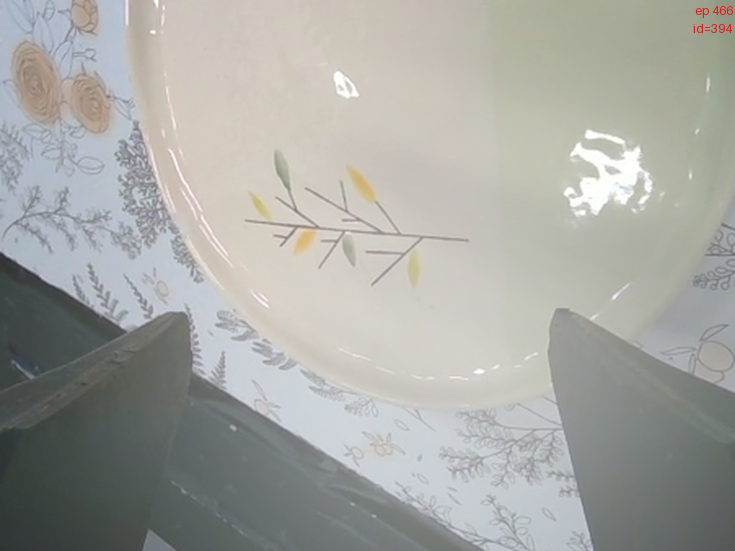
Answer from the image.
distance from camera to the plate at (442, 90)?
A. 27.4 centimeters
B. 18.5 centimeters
B
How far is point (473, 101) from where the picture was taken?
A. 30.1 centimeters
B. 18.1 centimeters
B
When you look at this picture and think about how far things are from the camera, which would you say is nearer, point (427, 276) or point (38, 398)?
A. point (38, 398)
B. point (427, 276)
A
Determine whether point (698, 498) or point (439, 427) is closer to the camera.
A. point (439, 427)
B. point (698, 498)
B
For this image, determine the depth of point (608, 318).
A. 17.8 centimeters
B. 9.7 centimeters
A
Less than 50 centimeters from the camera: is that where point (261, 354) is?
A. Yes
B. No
A
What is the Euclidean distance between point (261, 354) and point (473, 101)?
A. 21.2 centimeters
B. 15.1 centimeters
B
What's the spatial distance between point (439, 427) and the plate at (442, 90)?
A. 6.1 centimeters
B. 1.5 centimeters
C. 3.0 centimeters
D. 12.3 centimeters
D
